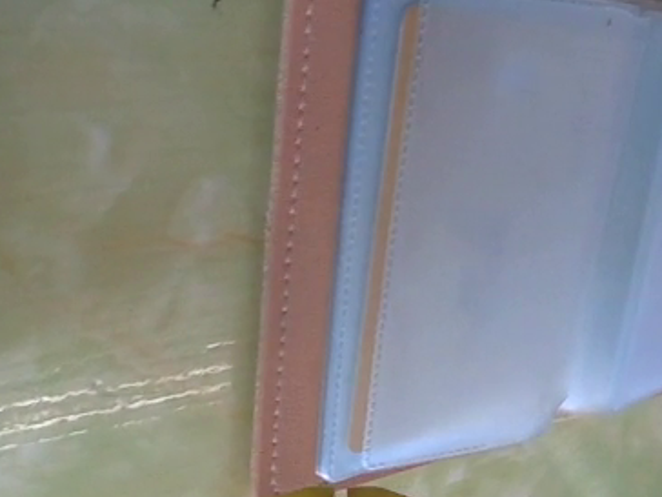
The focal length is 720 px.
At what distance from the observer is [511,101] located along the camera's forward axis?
133mm

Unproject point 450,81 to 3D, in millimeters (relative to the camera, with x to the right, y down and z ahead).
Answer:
(21, -29, 125)

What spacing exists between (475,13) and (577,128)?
36 mm

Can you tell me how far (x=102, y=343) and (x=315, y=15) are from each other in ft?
0.21

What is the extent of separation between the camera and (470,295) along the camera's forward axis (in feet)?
0.47

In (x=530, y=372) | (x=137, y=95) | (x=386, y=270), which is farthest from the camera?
(x=530, y=372)

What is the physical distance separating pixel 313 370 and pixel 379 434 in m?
0.02

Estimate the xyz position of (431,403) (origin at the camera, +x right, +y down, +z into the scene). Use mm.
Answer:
(21, 32, 145)

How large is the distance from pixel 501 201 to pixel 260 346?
54 millimetres

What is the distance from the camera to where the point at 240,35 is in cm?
11.4

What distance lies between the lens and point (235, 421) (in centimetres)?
13.6

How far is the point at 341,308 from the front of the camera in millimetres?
128

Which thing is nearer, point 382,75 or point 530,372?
point 382,75

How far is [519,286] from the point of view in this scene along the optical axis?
0.15 meters

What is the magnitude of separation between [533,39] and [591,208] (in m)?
0.04

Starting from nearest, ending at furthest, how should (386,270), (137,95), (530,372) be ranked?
(137,95)
(386,270)
(530,372)

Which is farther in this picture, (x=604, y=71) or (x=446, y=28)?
(x=604, y=71)

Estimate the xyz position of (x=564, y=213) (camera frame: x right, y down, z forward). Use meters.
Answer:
(0.049, -0.007, 0.149)

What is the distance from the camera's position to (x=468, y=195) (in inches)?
5.28

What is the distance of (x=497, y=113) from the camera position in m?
0.13

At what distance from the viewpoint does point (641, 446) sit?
0.730ft

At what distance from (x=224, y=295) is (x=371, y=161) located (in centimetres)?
3.5

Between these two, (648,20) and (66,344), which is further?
(648,20)
